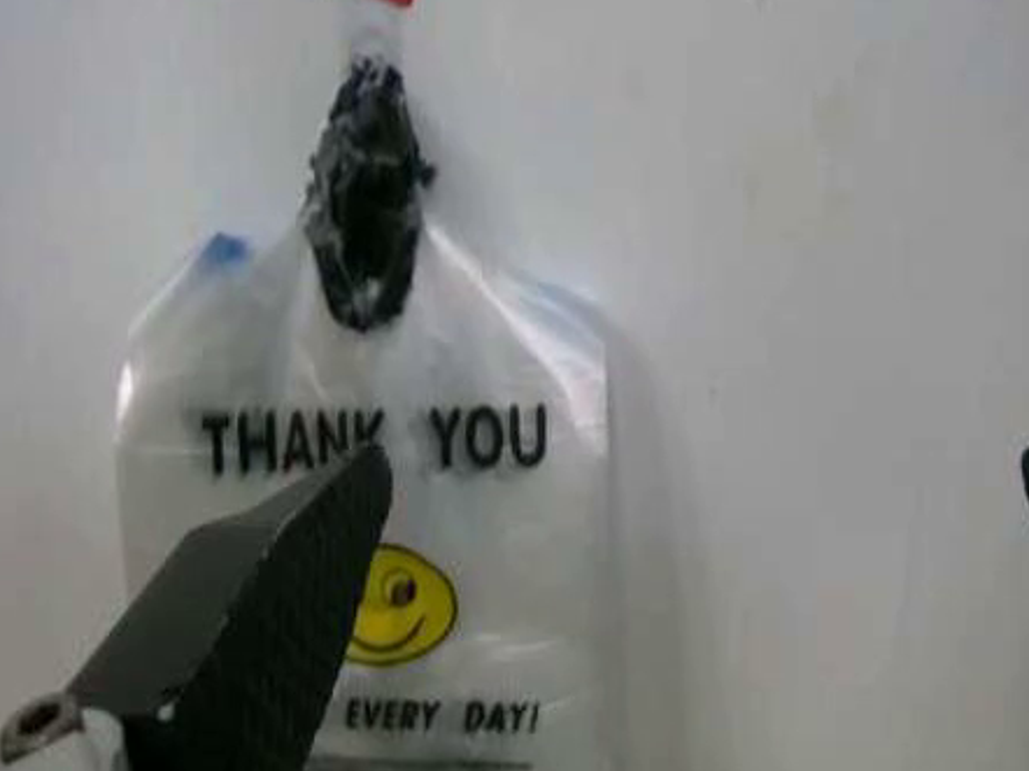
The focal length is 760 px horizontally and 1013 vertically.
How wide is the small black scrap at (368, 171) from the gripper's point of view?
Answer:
3.0 inches.
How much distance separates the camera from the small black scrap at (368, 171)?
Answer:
19.1 inches.
